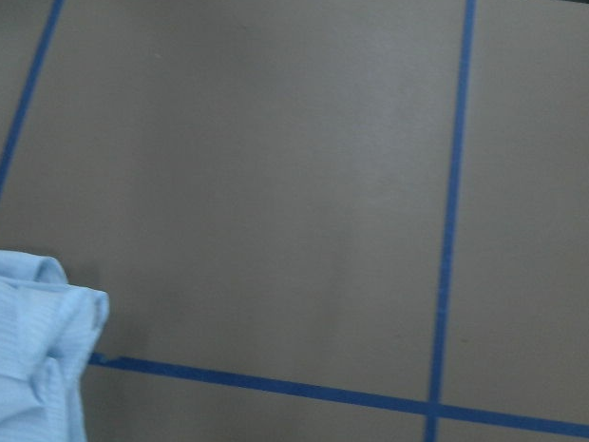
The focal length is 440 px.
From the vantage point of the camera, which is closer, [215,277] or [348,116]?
[215,277]

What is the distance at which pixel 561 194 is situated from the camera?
39.2 centimetres

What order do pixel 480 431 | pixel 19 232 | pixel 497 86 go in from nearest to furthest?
pixel 480 431 < pixel 19 232 < pixel 497 86

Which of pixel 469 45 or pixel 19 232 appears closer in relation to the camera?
pixel 19 232

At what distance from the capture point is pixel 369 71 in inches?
16.39

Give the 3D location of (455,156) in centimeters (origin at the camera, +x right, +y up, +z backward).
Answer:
(14.6, 5.9, -39.9)

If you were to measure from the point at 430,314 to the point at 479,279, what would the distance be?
0.052 m

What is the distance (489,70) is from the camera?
41.9 cm

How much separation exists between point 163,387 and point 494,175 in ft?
1.098

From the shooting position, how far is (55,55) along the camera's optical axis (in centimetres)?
41.3

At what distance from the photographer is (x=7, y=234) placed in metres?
0.373

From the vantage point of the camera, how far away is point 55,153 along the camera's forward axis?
391mm

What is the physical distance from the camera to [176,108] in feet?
1.323

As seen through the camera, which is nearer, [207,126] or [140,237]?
[140,237]

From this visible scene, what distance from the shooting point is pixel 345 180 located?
0.392 metres

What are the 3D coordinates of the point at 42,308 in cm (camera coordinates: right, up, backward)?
(-20.4, -7.1, -35.4)

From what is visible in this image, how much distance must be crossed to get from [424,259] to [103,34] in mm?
365

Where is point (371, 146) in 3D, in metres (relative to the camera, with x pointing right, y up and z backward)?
(0.070, 0.067, -0.399)

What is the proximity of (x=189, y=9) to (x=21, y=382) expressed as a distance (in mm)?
362

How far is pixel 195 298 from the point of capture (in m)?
0.364

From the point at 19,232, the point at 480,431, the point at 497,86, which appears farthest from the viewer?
the point at 497,86

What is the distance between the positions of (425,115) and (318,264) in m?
0.171

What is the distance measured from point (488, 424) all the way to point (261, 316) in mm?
199
